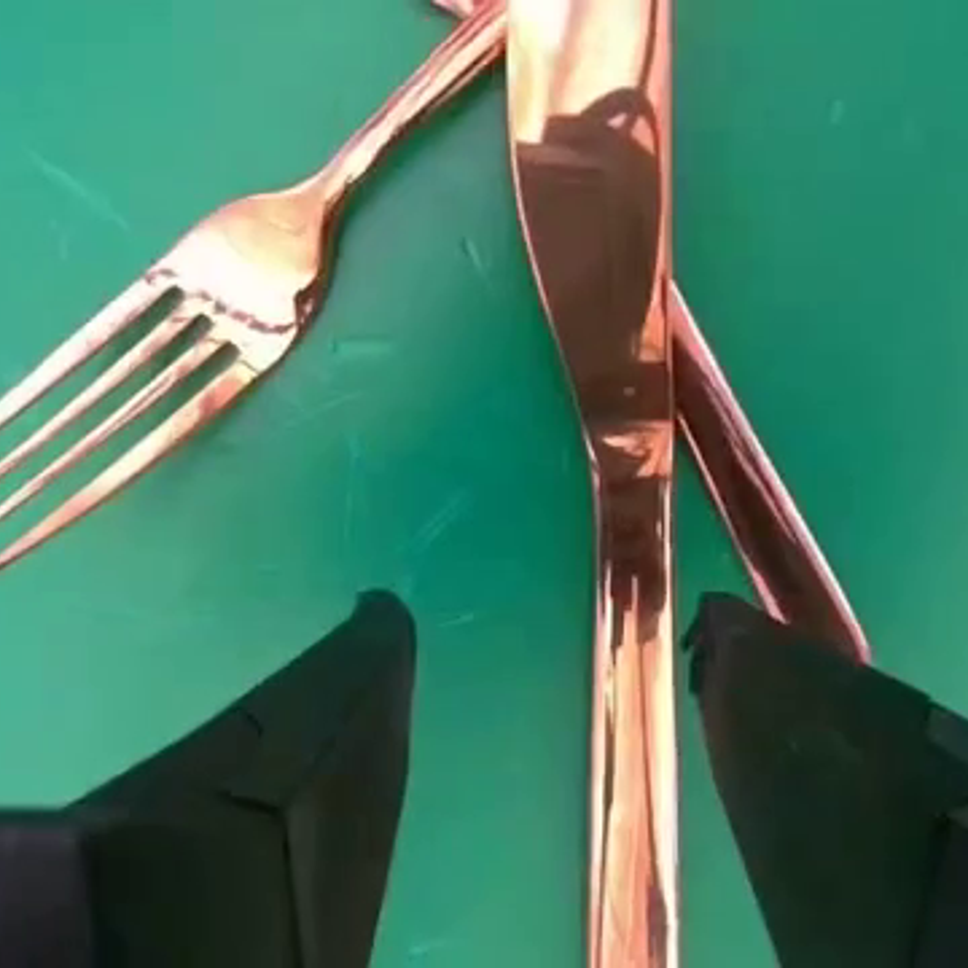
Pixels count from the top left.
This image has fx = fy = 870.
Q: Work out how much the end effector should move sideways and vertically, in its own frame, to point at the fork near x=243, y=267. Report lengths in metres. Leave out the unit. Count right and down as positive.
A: [-0.041, -0.044]
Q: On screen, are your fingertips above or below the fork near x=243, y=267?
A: below
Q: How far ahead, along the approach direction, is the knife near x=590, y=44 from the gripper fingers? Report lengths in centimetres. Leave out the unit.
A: 1.9
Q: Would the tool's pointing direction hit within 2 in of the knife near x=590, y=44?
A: no
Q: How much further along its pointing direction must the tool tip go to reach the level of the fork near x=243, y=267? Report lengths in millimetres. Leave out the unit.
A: 20
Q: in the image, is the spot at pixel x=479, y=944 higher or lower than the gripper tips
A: lower
